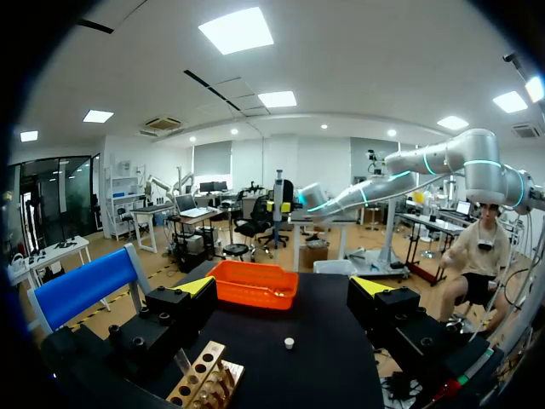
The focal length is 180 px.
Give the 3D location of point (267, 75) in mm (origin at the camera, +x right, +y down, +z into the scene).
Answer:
(-182, -1882, 1941)

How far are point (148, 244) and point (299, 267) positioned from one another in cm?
292.5

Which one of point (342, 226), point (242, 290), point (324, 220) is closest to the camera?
point (242, 290)

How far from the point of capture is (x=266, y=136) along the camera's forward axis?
203.99 inches

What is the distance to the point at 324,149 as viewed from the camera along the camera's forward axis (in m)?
5.014

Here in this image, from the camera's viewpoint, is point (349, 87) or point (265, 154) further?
point (265, 154)

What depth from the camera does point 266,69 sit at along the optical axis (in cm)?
177.6

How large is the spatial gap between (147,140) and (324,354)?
5905mm

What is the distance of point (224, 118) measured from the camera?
3590 mm

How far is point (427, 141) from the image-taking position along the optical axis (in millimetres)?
3615

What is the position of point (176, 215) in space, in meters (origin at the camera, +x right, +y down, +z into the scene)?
(-1.350, 0.027, 2.063)

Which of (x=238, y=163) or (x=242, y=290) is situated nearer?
(x=242, y=290)

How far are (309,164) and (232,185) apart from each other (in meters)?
2.485

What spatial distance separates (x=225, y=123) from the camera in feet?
12.160

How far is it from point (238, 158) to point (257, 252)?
11.839 ft

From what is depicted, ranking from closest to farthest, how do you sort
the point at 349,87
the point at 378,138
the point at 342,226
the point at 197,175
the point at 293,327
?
the point at 293,327, the point at 342,226, the point at 349,87, the point at 378,138, the point at 197,175

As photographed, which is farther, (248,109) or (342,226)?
(248,109)

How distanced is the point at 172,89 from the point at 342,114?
323.0 cm

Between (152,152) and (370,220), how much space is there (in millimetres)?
6673

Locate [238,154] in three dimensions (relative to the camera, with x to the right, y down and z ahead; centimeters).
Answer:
(-135.3, -183.6, 536.5)

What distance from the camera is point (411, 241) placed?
2013 mm

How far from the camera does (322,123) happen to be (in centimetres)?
383.8

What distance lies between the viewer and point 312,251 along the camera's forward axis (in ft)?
7.510
